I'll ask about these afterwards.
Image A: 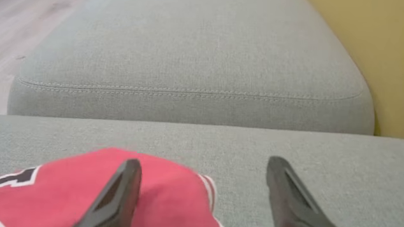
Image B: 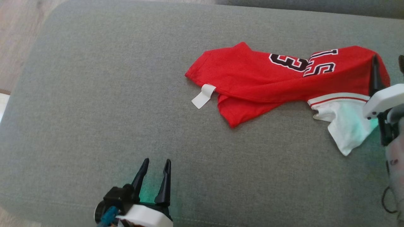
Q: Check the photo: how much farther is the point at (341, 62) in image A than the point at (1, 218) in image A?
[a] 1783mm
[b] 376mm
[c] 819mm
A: b
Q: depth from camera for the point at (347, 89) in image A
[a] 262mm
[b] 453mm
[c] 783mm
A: b
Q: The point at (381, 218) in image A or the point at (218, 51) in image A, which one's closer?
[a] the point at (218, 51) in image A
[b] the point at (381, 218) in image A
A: b
